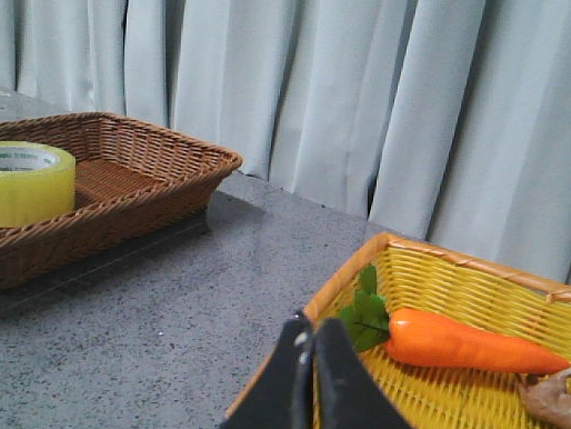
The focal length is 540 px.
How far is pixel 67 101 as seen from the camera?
938mm

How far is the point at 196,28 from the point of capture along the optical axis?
750 millimetres

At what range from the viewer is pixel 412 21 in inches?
24.10

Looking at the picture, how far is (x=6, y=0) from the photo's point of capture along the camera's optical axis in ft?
3.109

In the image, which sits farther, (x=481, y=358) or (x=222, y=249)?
(x=222, y=249)

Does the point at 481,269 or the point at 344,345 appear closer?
the point at 344,345

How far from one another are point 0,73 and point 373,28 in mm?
727

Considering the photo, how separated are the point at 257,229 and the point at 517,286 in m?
0.286

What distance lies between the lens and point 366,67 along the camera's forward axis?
24.75 inches

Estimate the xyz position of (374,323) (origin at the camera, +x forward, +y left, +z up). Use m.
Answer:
(0.408, -0.067, -0.082)

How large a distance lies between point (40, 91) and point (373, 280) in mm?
763

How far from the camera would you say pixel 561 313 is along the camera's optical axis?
17.06 inches

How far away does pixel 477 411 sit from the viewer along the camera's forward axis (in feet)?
1.246

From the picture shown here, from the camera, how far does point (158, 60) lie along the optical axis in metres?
0.796

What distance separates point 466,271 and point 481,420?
0.133 meters

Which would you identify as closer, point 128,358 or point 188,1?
point 128,358

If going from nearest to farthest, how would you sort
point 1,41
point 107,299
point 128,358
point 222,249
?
point 128,358
point 107,299
point 222,249
point 1,41

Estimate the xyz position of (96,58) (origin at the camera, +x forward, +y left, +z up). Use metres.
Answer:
(0.852, 0.289, 0.239)

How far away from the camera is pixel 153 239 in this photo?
1.833 ft

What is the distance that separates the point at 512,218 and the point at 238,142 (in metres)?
0.381

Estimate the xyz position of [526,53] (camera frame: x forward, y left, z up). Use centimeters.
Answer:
(56.3, -25.3, 16.9)

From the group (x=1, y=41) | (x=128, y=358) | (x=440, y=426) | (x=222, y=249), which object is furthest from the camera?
(x=1, y=41)

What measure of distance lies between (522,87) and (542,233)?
16.2 centimetres
